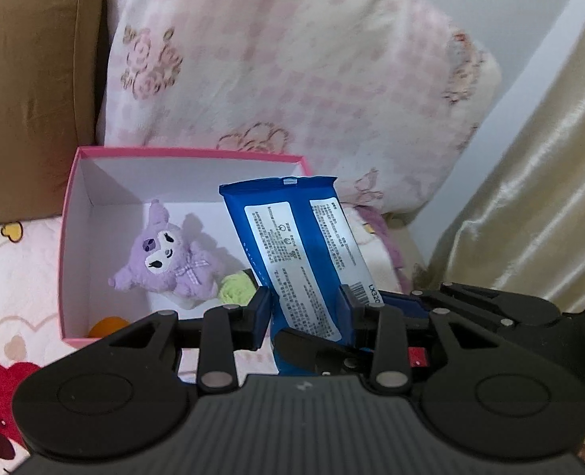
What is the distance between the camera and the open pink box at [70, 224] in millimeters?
roughly 235mm

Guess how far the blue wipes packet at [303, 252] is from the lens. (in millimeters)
roughly 171mm

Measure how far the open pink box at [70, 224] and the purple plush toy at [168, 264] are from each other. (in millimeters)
roughly 112mm

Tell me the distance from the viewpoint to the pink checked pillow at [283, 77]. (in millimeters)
roughly 300mm

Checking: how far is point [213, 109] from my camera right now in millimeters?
roughly 300mm

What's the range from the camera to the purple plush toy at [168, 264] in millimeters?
roughly 281mm

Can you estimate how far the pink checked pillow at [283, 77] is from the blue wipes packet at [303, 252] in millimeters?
roughly 228mm

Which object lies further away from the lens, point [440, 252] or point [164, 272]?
point [440, 252]

